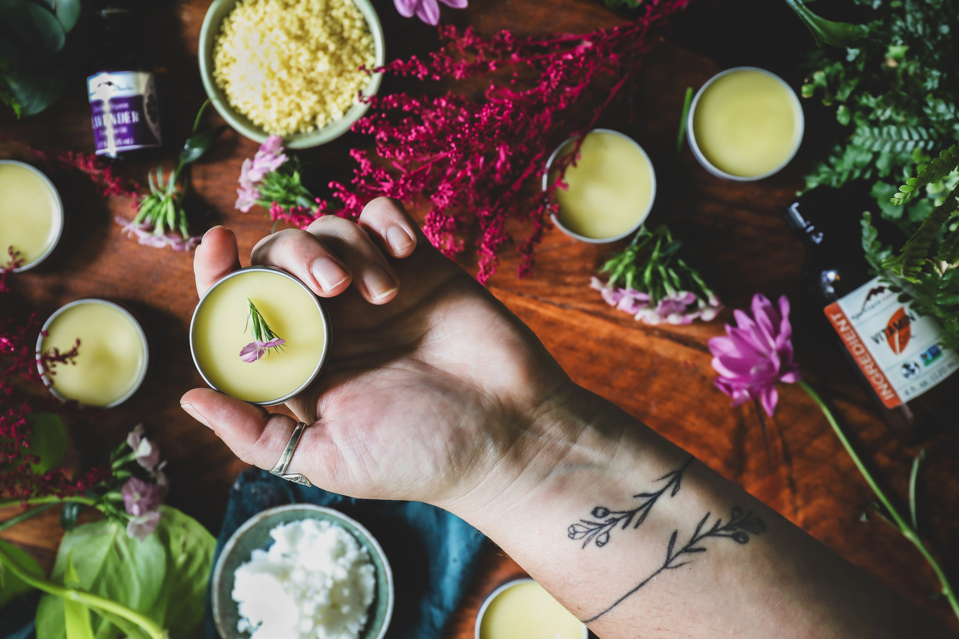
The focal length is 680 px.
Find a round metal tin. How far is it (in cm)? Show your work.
Location: (315, 302)
Endpoints: (196, 307), (328, 355)
Apparent size = sqrt((328 - 196)**2 + (355 - 307)**2) = 140 px
True size ~ 4.7 cm
Distance = focal length * true size / apparent size = 680 * 4.7 / 140 = 22.8 cm
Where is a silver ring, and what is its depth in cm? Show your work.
Location: (289, 456)
Endpoints: (288, 480), (297, 422)
Apparent size = sqrt((297 - 288)**2 + (480 - 422)**2) = 59 px
True size ~ 2.1 cm
Distance = focal length * true size / apparent size = 680 * 2.1 / 59 = 24.2 cm
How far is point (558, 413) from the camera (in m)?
0.263
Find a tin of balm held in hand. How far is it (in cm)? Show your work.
Location: (259, 335)
Endpoints: (191, 322), (328, 350)
Apparent size = sqrt((328 - 191)**2 + (350 - 322)**2) = 140 px
True size ~ 4.8 cm
Distance = focal length * true size / apparent size = 680 * 4.8 / 140 = 23.3 cm
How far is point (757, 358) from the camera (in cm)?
31.8
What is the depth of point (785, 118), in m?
0.333
